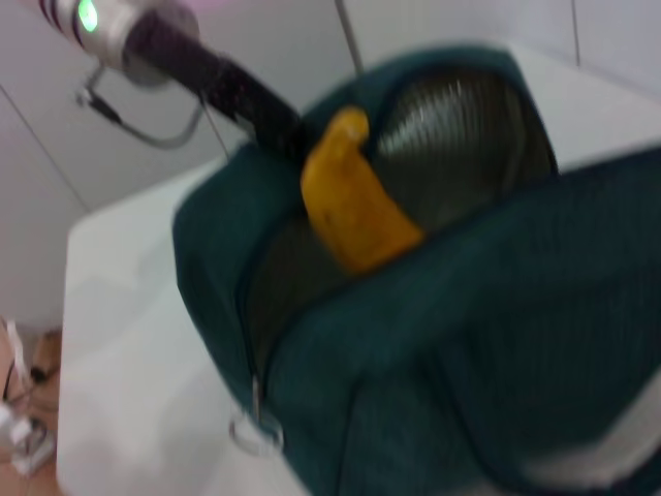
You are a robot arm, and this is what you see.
Camera distance of the spot at [593, 59]?
Options: 29.5 cm | 13.6 cm | 63.8 cm | 138.1 cm
=> 63.8 cm
Camera distance of the spot at [187, 112]?
Options: 147.8 cm | 243.0 cm | 399.5 cm | 89.9 cm
=> 147.8 cm
Camera distance of the spot at [18, 32]?
Options: 64.3 cm | 126.8 cm
=> 126.8 cm
